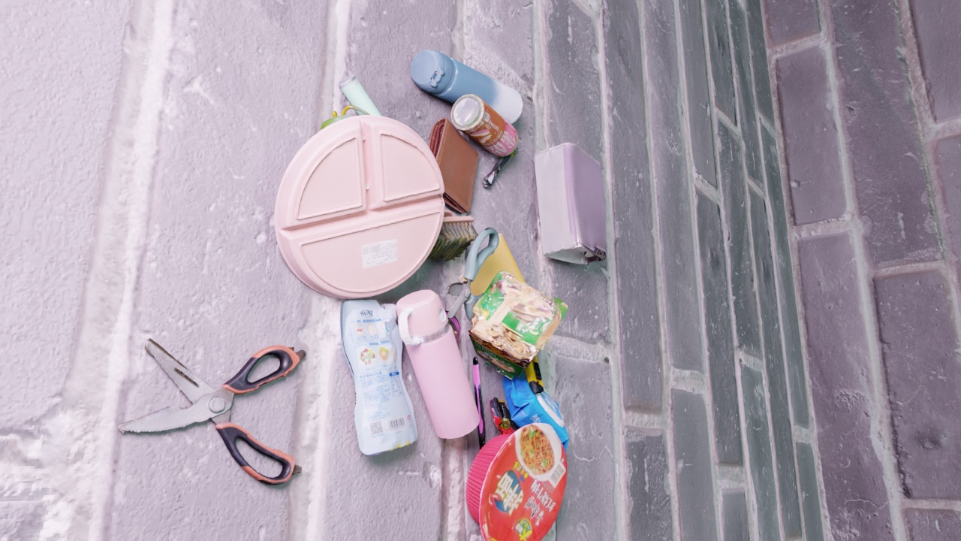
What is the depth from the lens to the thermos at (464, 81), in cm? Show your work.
Edges: (411, 61), (520, 116)
Physical size across the line of sight ≈ 19.5 cm
Size in the image = √((520 - 411)² + (116 - 61)²) = 122 px
Focal length ≈ 690 px
Distance from the camera = focal length × physical size / size in the image = 690 × 19.5 / 122 = 110.3 cm
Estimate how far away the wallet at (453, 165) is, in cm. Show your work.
Edges: (442, 118), (469, 212)
Physical size across the line of sight ≈ 15.1 cm
Size in the image = √((469 - 442)² + (212 - 118)²) = 98 px
Distance from the camera = focal length × physical size / size in the image = 690 × 15.1 / 98 = 106.3 cm
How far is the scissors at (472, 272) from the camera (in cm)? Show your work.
Edges: (495, 229), (447, 315)
Physical size across the line of sight ≈ 14.3 cm
Size in the image = √((495 - 447)² + (315 - 229)²) = 98 px
Distance from the camera = focal length × physical size / size in the image = 690 × 14.3 / 98 = 100.7 cm
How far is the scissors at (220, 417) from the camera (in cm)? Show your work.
Edges: (146, 342), (299, 472)
Physical size across the line of sight ≈ 20.9 cm
Size in the image = √((299 - 146)² + (472 - 342)²) = 201 px
Distance from the camera = focal length × physical size / size in the image = 690 × 20.9 / 201 = 71.7 cm
